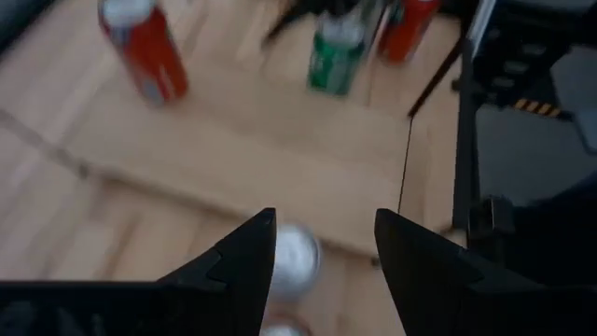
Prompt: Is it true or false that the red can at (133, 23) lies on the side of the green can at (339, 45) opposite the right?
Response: true

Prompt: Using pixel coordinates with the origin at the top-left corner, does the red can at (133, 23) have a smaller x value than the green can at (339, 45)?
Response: yes

